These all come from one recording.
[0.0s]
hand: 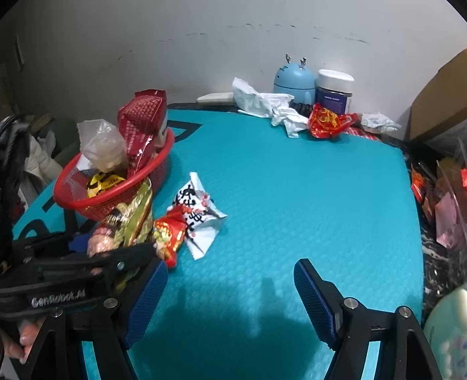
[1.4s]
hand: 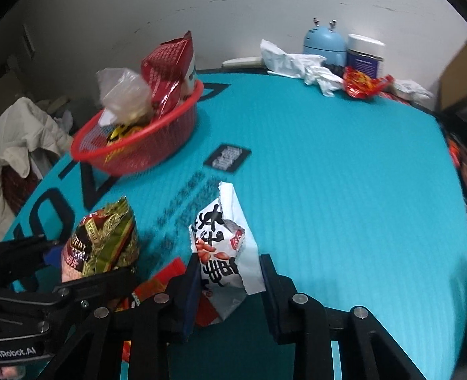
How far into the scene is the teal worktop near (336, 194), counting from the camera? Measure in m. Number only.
0.149
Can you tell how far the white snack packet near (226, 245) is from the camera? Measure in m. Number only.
0.106
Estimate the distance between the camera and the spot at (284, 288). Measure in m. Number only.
0.082
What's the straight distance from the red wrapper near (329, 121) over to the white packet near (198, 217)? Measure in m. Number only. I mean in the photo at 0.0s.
0.249
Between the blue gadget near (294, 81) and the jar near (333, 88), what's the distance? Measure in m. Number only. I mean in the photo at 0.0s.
0.073
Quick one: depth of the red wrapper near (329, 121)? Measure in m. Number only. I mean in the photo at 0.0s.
0.285
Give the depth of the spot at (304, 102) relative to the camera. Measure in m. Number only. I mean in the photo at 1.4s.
0.252
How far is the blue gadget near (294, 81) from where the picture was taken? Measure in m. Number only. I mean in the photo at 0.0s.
0.320
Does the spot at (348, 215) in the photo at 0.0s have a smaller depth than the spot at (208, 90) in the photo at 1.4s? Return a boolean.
True
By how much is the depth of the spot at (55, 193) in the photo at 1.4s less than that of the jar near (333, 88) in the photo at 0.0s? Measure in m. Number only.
0.065
